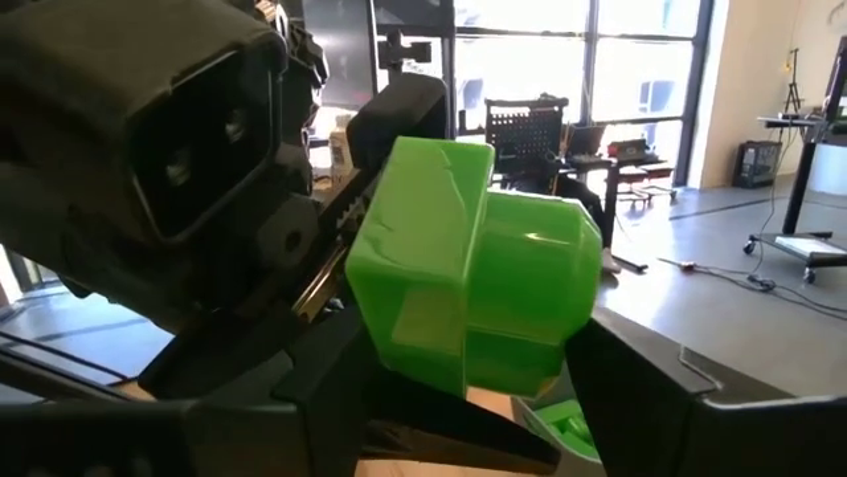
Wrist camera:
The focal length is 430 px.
Prompt: Estimate the distance between the camera and the green block @ <463, 285>. Roughly is fine. Answer in a sentence.
Response: The camera sees the green block @ <463, 285> at a depth of 7 cm.

Prompt: You're looking through the wrist camera. How would you move to aim straight at the green block @ <463, 285>? Roughly is fine. Answer in a sentence.
Response: The sideways and vertical offset from the gripper's axis to the green block @ <463, 285> is 0 cm left and 2 cm up.

